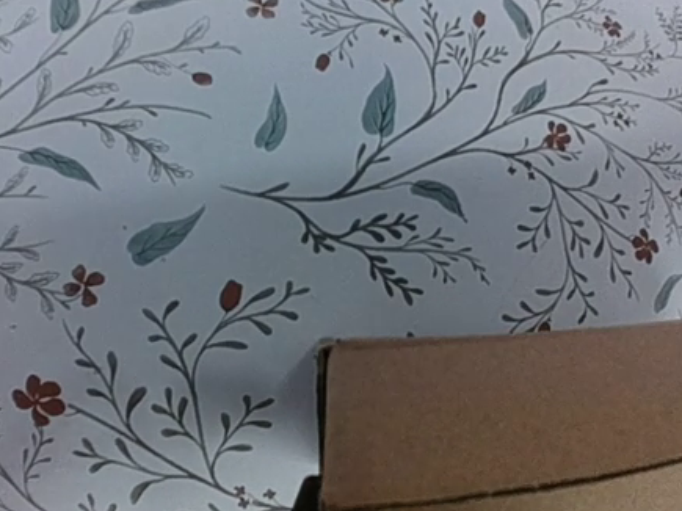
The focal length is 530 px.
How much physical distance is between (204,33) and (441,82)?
0.337 ft

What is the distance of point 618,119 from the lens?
246 mm

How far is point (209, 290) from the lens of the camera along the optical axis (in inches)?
7.46

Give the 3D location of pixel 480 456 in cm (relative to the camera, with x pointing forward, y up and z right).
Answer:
(9.8, -4.0, 2.7)

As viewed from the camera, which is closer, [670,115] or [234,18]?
[234,18]

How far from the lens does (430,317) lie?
209mm

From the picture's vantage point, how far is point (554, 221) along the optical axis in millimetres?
228

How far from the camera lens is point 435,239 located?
21.3cm

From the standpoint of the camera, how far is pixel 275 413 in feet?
0.625

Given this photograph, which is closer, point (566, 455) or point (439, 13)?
point (566, 455)

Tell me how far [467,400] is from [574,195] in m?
0.150

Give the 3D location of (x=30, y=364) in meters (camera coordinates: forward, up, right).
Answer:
(0.170, -0.041, -0.113)

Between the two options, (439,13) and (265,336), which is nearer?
(265,336)

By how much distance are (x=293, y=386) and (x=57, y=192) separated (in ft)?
0.375

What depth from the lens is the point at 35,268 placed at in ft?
0.571

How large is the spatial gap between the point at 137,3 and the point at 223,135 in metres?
0.070

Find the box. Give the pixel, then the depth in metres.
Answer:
(573,420), 0.109 metres

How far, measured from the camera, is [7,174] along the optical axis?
174mm
